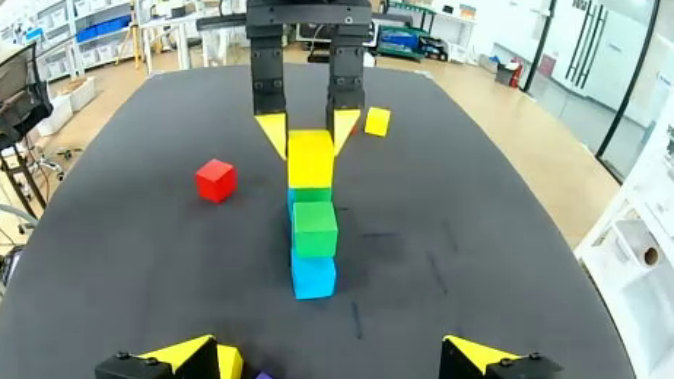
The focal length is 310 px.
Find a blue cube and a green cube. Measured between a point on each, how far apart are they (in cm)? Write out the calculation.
Blue cube: at (312, 273), depth ≈ 22.2 cm
Green cube: at (312, 217), depth ≈ 21.9 cm
Difference across the image ≈ 4.0 cm
Depth difference = 22.2 - 21.9 = 0.3 cm
Total distance = √(difference across the image² + depth difference²) = √(4.0² + 0.3²) = 4.0 cm
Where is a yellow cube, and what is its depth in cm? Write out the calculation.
Location: (310, 162)
Edge pixels: (310, 130), (310, 187)
Size in the image = 187 - 130 = 57 px
Physical size ≈ 4.1 cm
Depth = focal length × physical size / size in the image = 310 × 4.1 / 57 = 22.3 cm
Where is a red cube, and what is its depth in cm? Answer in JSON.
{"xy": [216, 178], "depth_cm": 28.3}
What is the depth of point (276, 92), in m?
0.179
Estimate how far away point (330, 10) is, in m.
0.149
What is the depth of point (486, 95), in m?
2.911
